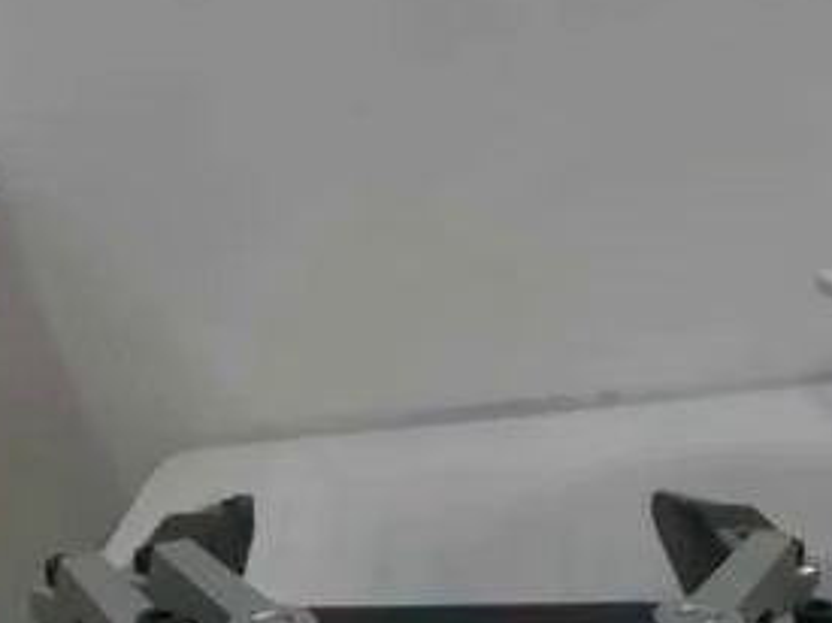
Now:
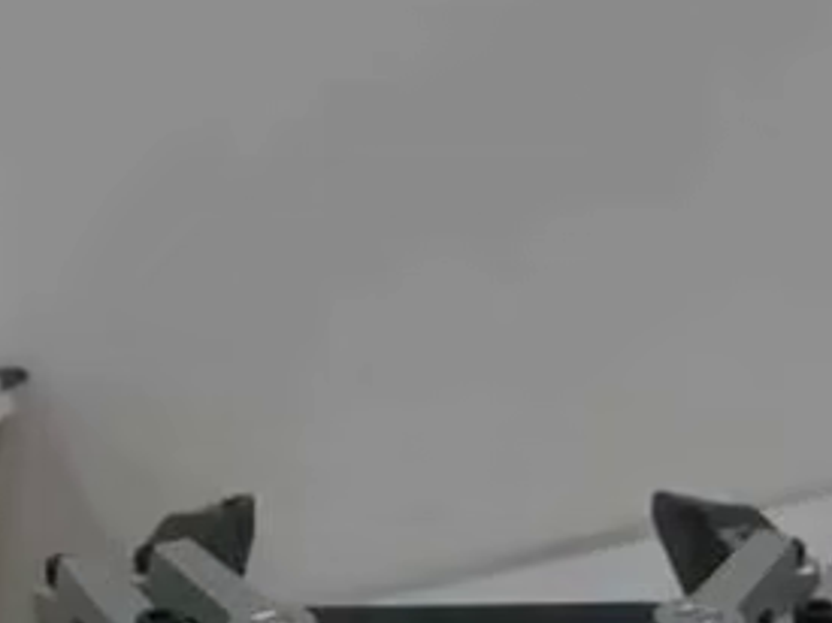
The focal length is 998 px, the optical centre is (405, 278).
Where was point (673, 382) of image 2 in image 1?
[619, 266]
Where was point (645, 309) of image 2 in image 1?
[604, 193]
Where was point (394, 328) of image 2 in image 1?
[359, 178]
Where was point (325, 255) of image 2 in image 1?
[299, 98]
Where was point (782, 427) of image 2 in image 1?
[715, 322]
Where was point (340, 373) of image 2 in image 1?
[301, 216]
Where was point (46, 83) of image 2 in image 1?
out of view
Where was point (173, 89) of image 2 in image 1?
out of view
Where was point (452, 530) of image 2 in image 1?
[390, 379]
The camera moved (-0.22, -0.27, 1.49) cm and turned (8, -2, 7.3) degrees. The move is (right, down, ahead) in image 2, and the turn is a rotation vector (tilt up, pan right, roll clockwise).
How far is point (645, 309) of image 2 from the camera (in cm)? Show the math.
Match in image 1: (604, 193)
Lens distortion: small
Without the rotation = (604, 193) rotated by (-8, 2, -7.3) degrees = (636, 305)
Shift in x = 636 − 645 = -9 px, too small to triangulate
Depth ≈ 64.4 cm
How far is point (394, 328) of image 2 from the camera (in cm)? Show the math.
Match in image 1: (359, 178)
Lens distortion: small
Without the rotation = (359, 178) rotated by (-8, 2, -7.3) degrees = (391, 322)
Shift in y = 322 − 328 = -6 px, too small to triangulate
Depth ≈ 66.2 cm
